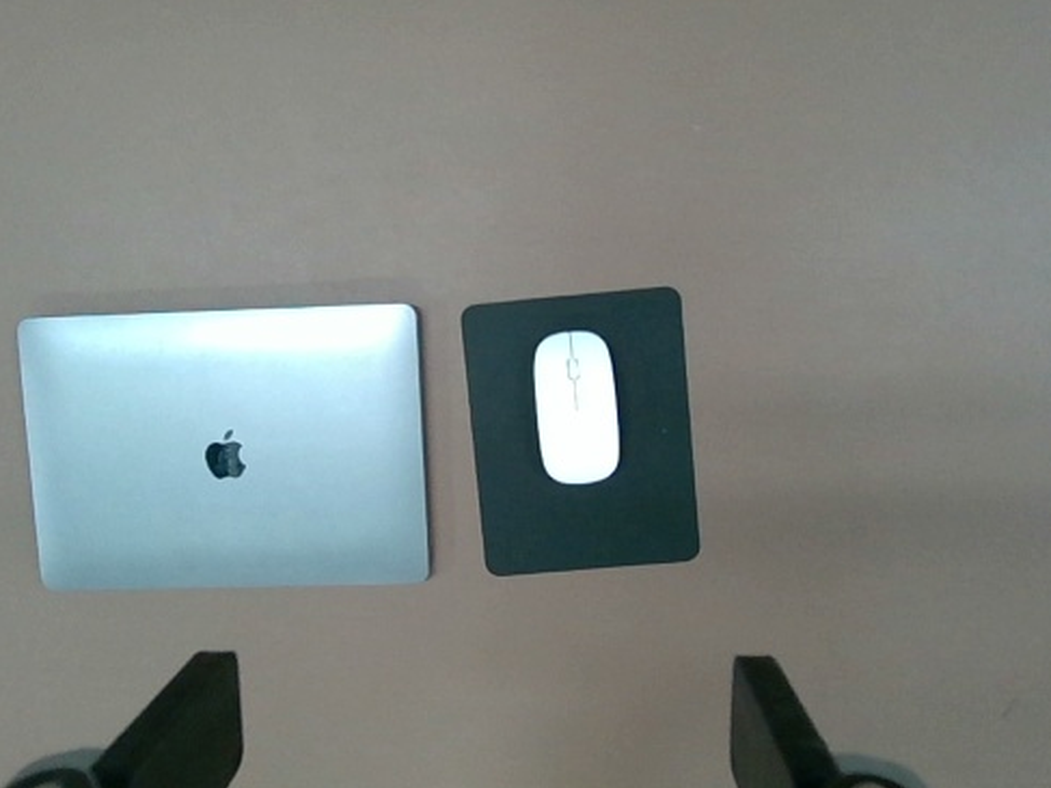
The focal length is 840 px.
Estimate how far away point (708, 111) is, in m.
0.610
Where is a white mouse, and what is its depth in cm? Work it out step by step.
Pixel: (577, 389)
Edge pixels: (569, 331), (582, 483)
Apparent span = √((582 - 569)² + (483 - 331)²) = 153 px
Actual span ≈ 11.3 cm
Distance = focal length × actual span / apparent span = 840 × 11.3 / 153 = 62.0 cm
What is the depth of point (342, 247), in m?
0.624
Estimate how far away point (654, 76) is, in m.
0.609
